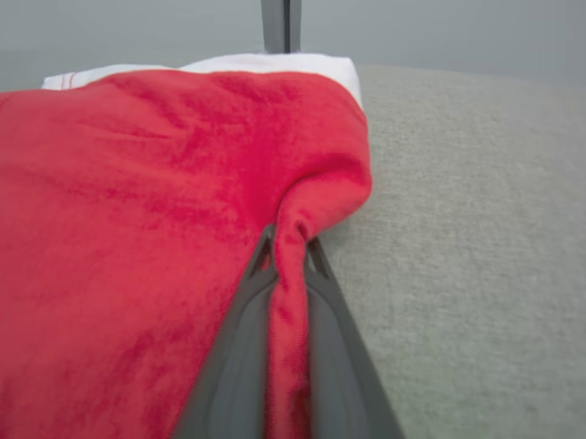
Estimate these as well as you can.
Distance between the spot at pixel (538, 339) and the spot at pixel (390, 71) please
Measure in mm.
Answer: 208
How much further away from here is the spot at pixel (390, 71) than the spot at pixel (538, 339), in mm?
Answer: 132
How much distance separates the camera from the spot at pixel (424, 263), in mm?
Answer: 120
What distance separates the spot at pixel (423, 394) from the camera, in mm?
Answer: 93
